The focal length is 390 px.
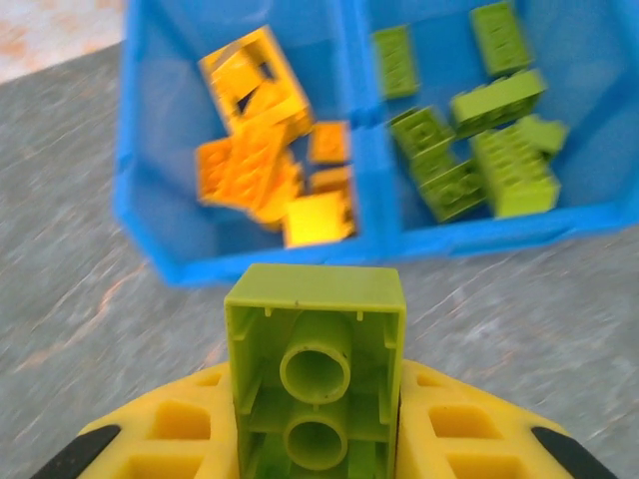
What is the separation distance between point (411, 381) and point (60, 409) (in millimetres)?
358

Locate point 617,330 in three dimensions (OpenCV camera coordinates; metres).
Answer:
(0.201, 0.065, 0.264)

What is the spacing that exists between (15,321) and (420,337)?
35.7cm

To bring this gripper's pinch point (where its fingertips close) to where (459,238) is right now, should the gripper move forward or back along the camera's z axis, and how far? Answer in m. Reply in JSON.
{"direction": "forward", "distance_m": 0.150}

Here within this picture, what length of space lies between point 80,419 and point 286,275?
334 mm

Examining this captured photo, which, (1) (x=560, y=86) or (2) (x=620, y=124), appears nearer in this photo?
(2) (x=620, y=124)

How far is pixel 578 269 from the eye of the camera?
27.8 centimetres

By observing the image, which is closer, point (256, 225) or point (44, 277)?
point (256, 225)

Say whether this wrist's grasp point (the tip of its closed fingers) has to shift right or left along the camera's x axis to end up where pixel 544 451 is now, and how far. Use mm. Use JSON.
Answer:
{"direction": "right", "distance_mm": 32}

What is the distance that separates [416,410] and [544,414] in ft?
0.813

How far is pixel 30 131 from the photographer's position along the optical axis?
407 mm

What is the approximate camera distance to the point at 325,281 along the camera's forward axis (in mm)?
79

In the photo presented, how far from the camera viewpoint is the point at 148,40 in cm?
27.7

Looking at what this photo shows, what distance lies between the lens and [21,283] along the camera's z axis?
0.360 meters

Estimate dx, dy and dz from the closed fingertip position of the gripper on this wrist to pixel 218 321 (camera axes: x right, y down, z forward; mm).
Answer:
(-86, 34, 223)

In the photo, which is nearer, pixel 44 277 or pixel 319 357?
pixel 319 357

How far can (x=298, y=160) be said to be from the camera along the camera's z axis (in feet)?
1.097

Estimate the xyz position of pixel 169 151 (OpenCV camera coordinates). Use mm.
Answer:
(-111, -61, 279)

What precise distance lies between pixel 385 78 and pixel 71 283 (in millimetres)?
333

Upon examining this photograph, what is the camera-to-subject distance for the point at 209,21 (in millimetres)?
324

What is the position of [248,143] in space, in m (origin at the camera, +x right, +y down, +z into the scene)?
(-0.055, -0.068, 0.285)

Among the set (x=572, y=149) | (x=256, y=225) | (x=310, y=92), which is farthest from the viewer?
(x=310, y=92)

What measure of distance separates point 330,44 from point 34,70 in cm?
33.5

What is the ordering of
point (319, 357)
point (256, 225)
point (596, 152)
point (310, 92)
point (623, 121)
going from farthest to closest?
point (310, 92), point (256, 225), point (596, 152), point (623, 121), point (319, 357)

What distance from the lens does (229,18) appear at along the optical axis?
324 mm

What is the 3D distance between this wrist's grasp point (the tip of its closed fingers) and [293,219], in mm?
178

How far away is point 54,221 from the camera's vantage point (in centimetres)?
37.1
